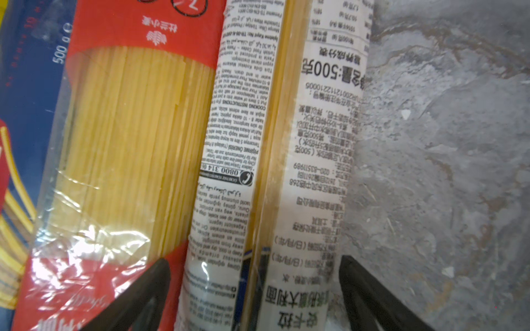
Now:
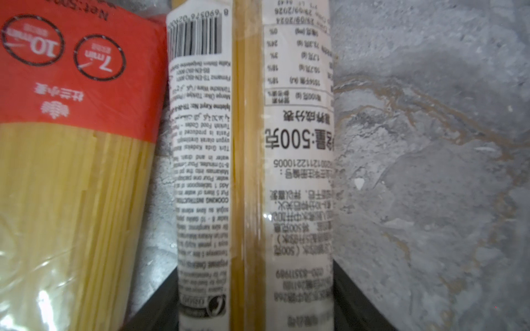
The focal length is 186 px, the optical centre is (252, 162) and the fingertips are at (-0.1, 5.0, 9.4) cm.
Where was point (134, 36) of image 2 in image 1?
out of view
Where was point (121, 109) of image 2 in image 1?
[204, 41]
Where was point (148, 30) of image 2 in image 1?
out of view
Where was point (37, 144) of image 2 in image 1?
[143, 64]
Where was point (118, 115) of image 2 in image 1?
[202, 46]
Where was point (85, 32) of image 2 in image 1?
out of view
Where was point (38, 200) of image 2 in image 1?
[142, 111]
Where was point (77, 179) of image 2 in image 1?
[171, 95]
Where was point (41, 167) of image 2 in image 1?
[145, 83]
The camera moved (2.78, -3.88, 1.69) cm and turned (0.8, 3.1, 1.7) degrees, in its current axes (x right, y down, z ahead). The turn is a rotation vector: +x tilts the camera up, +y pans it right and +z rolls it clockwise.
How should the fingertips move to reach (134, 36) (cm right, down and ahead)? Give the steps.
In image 1: out of view, so can't triangulate
Depth by eye ≈ 9.4 cm
Right of the camera ≈ -6.0 cm
Down from the camera ≈ -6.0 cm
From the fingertips = (right, down, depth) − fingertips = (-6.0, -6.0, 9.4) − (-0.1, 5.0, 9.4) = (-5.9, -11.0, 0.0) cm
Would closing now pinch that exact spot? no
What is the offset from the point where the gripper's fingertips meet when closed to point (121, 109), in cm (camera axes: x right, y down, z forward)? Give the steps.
In image 1: (204, 41)
Lens distortion: small
With the camera's turn undone = (204, 41) rotated by (-0.8, -3.1, -1.7) degrees = (190, 44)
Shift in x = 190 − 121 = 69 px
Pixels from centre = 190 − 252 = -62 px
Depth = (focal length × move right − pixels from centre × move ahead) ÷ shift = (186 × 2.78 − (-62) × 1.69) ÷ 69 = (517.08 − (-104.78)) ÷ 69 = 621.86 ÷ 69 = 9.0 cm
Right of the camera ≈ -6.4 cm
Down from the camera ≈ -2.4 cm
From the fingertips = (right, down, depth) − fingertips = (-6.4, -2.4, 9.0) − (-0.1, 5.0, 9.4) = (-6.3, -7.4, -0.4) cm
Would closing now pinch that exact spot? no
